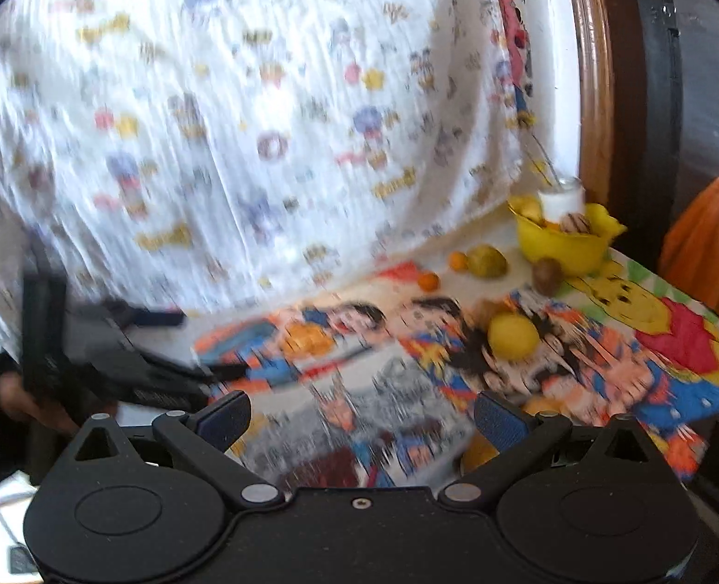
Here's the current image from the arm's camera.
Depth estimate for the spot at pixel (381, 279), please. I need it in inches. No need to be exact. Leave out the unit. 22
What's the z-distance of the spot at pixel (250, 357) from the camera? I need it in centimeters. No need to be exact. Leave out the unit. 43
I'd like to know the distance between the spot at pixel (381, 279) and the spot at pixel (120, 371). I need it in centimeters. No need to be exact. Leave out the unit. 43
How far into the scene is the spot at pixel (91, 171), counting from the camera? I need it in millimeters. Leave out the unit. 292
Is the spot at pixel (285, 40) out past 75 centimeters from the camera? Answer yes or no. No.
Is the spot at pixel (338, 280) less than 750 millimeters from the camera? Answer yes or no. Yes.
